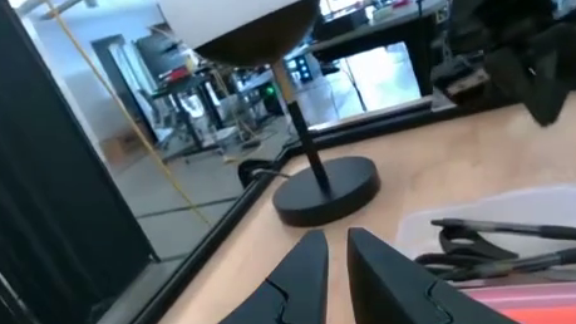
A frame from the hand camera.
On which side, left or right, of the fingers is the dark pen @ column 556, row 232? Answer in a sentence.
The lateral correction needed for the dark pen @ column 556, row 232 is to the right.

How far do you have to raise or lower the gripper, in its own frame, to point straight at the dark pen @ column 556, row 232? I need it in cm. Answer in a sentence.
The up/down offset of the dark pen @ column 556, row 232 from the tool axis, in the gripper's frame, is 10.6 cm down.

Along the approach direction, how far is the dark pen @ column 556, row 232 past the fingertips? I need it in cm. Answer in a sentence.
The axial distance from the jaws to the dark pen @ column 556, row 232 is 19.7 cm.

